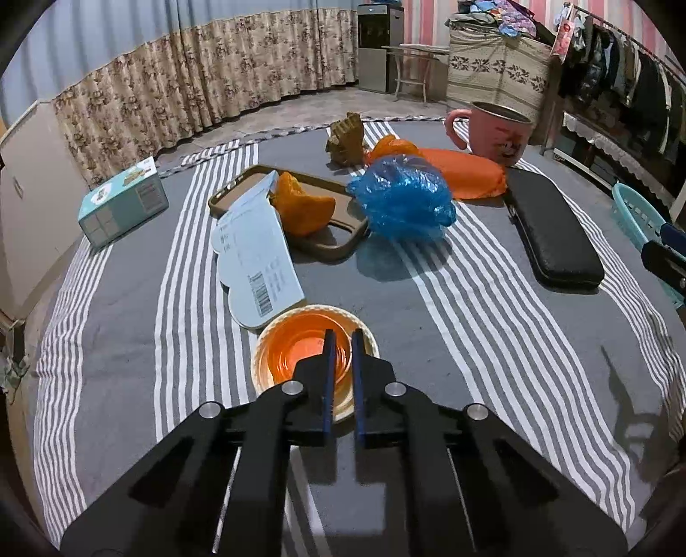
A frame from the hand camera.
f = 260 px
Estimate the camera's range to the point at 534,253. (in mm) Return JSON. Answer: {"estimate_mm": 169}
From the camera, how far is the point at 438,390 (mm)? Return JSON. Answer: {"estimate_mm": 121}
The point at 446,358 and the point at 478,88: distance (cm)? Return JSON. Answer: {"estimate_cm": 217.2}
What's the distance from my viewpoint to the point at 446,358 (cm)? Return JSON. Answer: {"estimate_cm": 13.2}
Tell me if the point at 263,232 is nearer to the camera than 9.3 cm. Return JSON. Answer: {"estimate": false}
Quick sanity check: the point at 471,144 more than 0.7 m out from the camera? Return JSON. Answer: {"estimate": false}
